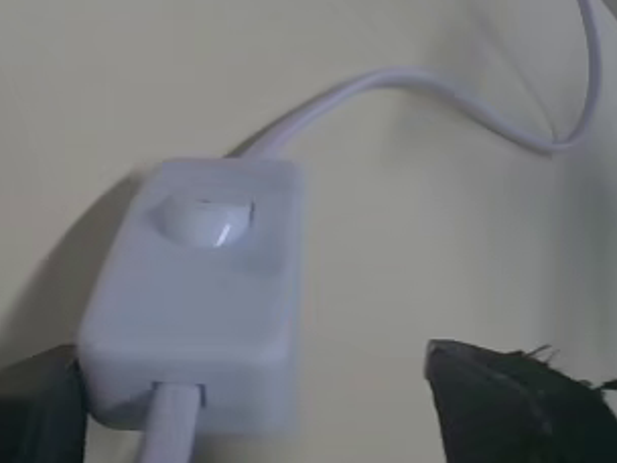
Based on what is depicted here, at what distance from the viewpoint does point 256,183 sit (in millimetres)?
125

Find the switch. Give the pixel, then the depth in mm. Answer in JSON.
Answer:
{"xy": [199, 287], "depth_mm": 99}

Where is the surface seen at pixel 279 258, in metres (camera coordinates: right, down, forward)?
(-0.004, 0.004, 0.107)

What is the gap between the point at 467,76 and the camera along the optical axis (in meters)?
0.32

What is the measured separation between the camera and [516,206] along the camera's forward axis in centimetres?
28.8

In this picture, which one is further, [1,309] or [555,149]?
[555,149]

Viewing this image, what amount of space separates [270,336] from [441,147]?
0.18 metres

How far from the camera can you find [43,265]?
0.12m

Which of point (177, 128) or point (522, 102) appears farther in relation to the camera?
point (522, 102)

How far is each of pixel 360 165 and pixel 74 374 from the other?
0.13 metres

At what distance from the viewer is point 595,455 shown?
7.4cm

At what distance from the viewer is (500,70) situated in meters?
0.35

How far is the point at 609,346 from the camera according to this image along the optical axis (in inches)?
11.42

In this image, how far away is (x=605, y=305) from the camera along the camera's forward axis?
0.31m

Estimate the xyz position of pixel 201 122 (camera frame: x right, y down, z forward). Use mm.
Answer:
(-23, -23, 169)

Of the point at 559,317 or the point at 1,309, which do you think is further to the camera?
the point at 559,317

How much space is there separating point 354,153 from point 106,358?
5.20 inches
